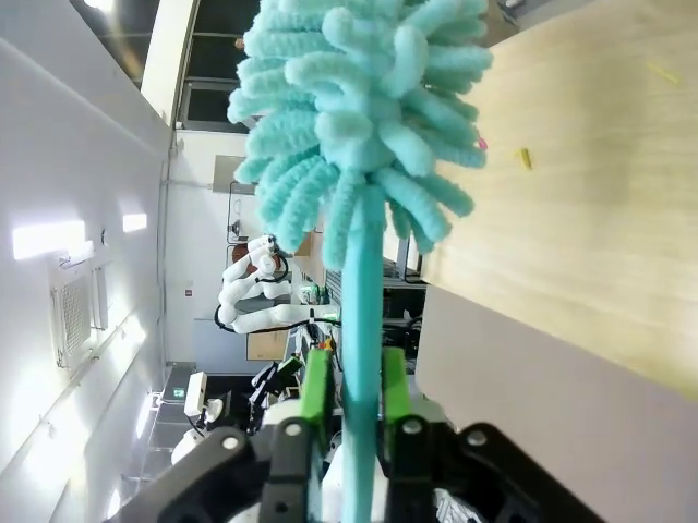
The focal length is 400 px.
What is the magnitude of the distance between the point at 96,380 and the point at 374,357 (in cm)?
358.4

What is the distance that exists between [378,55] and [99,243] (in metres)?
3.655

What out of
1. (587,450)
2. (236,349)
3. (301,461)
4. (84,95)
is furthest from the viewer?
(236,349)

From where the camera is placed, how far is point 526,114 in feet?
0.735

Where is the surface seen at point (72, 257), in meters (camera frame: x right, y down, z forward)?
(-2.014, -0.087, 2.385)

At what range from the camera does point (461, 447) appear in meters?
0.091

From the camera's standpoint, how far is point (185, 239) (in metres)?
5.634

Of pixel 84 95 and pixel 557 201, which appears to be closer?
pixel 557 201

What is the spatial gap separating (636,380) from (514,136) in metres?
0.425

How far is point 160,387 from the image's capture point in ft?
17.902

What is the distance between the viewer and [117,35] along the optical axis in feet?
14.117

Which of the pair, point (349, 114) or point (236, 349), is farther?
point (236, 349)

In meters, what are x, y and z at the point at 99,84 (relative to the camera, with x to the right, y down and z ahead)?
(-1.950, -1.453, 2.414)

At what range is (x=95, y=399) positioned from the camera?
8.978ft

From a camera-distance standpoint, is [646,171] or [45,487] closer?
[646,171]

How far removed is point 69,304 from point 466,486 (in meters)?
3.074

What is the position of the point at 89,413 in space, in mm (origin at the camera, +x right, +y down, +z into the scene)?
(-2103, 1171, 2571)

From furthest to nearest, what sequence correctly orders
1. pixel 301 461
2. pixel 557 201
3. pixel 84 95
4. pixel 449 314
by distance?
pixel 84 95
pixel 449 314
pixel 557 201
pixel 301 461

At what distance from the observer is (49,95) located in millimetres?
1708

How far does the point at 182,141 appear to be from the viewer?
5282 millimetres

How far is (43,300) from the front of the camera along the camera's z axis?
6.413ft

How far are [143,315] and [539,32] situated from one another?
5.361 meters

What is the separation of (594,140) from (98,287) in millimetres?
3589
